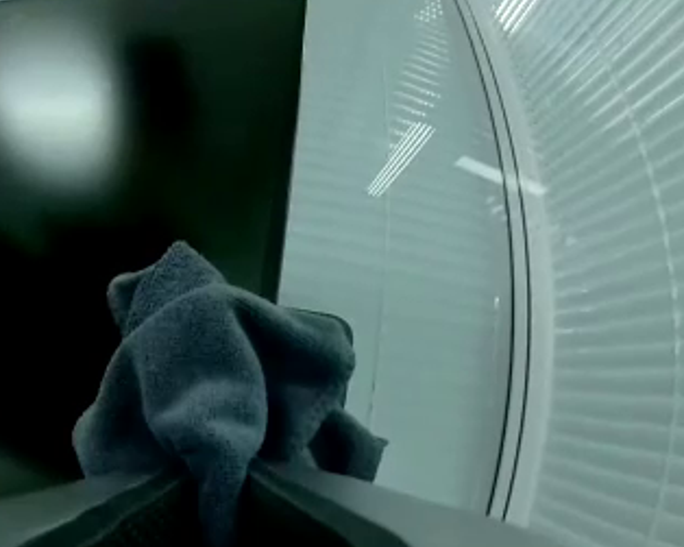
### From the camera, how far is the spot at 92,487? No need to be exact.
Roughly 57 millimetres

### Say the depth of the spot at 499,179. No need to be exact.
Roughly 482 millimetres

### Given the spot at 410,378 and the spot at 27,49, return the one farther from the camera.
The spot at 410,378

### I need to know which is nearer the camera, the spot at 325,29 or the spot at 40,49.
The spot at 40,49

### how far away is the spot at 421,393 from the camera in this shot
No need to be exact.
Roughly 370 millimetres

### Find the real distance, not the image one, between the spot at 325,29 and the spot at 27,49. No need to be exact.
Roughly 447 millimetres

